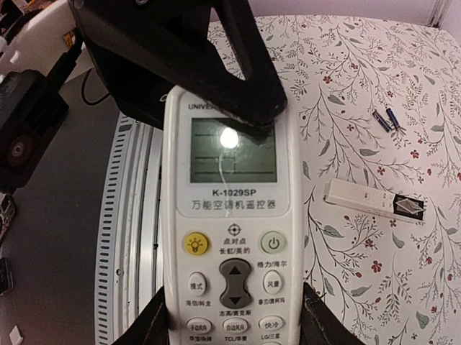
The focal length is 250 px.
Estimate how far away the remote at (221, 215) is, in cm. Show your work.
Real size ≈ 4.7 cm
Edges: (162, 215), (302, 215)
Apparent size = 302 - 162 = 140 px
Depth = focal length · real size / apparent size = 250 · 4.7 / 140 = 8.4 cm
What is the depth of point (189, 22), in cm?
11.5
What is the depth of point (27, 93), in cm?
7.1
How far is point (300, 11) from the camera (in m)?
0.529
